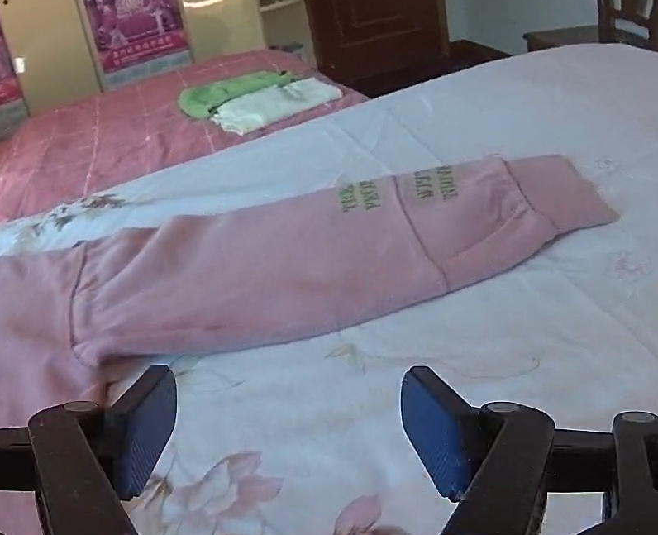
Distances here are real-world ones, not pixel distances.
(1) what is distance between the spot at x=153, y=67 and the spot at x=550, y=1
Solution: 183.2 cm.
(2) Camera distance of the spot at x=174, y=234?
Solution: 45.0 cm.
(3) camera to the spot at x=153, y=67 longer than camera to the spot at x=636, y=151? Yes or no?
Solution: Yes.
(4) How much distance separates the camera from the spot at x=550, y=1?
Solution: 258.3 cm.
